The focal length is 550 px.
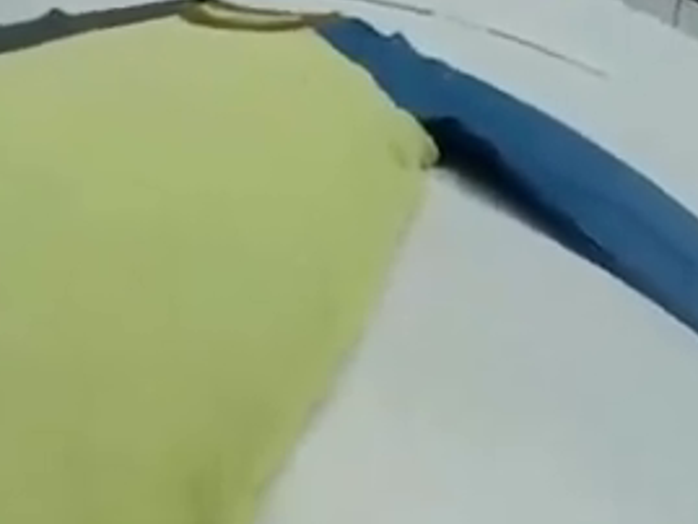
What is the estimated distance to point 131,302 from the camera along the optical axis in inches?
6.99

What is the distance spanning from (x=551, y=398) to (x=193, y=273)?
13.4 centimetres

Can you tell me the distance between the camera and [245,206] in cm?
22.4

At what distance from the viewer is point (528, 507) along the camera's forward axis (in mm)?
147

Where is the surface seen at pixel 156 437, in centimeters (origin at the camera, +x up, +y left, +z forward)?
(-4.9, 5.3, 14.1)

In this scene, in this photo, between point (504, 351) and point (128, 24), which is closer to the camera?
point (504, 351)

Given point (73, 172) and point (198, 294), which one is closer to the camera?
point (198, 294)

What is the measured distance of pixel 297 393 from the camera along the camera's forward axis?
0.16m

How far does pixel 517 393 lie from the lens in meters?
0.18

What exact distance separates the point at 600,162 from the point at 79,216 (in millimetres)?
287

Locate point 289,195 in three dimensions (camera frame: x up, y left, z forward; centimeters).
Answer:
(2.8, 2.4, 23.2)

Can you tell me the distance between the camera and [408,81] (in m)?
0.34

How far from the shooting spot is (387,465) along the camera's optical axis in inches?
5.90

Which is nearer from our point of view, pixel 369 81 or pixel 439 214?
pixel 439 214

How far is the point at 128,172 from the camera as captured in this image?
0.24 m

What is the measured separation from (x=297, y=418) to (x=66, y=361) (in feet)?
0.25

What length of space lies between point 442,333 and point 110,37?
0.35 m
